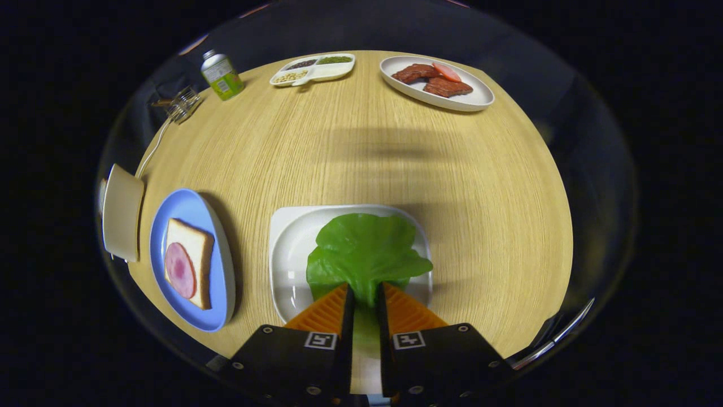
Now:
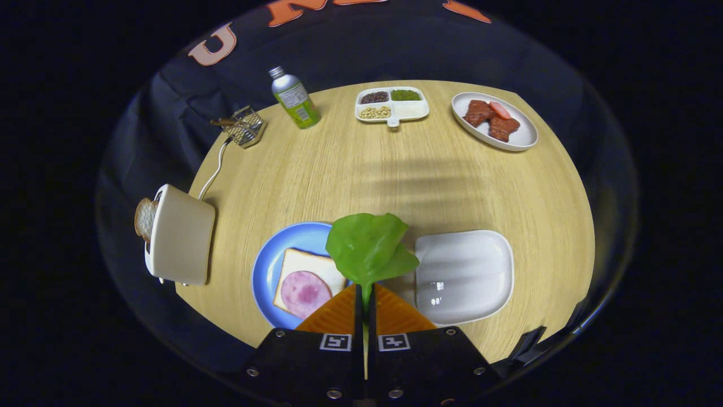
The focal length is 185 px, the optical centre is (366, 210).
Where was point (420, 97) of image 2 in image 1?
[350, 60]
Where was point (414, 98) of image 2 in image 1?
[342, 61]
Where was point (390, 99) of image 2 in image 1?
[314, 64]
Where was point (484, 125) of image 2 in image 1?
[420, 84]
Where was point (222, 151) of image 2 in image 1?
[164, 129]
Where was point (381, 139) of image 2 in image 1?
[286, 101]
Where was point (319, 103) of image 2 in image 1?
[250, 77]
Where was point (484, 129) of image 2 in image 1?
[419, 86]
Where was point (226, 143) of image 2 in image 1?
[172, 122]
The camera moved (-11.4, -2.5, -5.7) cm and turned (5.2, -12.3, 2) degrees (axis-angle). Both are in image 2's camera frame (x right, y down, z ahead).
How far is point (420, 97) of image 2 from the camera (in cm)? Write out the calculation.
Same point in image 1: (350, 60)
Lens distortion: too large to triangulate
Estimated depth ≈ 34.9 cm
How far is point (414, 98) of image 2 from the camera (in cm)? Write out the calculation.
Same point in image 1: (342, 61)
Lens distortion: too large to triangulate
Estimated depth ≈ 35.1 cm
